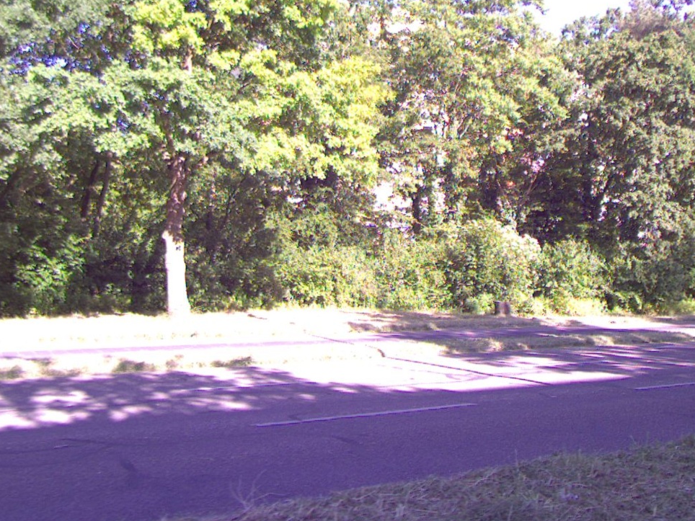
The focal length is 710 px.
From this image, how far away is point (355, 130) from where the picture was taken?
62.0 feet

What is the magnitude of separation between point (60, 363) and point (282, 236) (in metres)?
16.6

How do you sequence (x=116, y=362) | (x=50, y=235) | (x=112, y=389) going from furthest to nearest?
(x=50, y=235), (x=116, y=362), (x=112, y=389)

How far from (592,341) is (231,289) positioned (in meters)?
14.1

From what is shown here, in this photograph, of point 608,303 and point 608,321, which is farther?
point 608,303

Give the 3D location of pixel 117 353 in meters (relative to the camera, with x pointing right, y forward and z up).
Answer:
(-4.22, 13.01, -1.64)

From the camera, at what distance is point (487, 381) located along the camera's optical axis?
10.3m

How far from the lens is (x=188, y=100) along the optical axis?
15.7m

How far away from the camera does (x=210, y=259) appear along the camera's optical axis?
87.9 feet

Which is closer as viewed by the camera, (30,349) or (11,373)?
(11,373)

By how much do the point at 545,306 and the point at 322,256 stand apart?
29.5ft

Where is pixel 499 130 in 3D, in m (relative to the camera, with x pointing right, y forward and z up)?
(8.02, 37.26, 6.55)

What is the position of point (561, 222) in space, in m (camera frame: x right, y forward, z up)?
(11.07, 36.56, 1.90)

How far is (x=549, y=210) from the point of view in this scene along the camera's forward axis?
36002mm

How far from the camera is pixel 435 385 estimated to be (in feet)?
32.6

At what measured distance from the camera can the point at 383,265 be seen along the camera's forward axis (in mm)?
29757

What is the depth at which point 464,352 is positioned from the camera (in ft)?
47.6

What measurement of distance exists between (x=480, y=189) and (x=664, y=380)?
27.9m

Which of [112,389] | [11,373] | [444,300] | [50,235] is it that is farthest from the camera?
[444,300]

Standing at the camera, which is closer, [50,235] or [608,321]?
[608,321]

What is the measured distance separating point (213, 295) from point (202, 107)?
34.9 feet

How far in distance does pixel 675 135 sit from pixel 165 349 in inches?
921

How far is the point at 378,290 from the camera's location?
29.1 meters
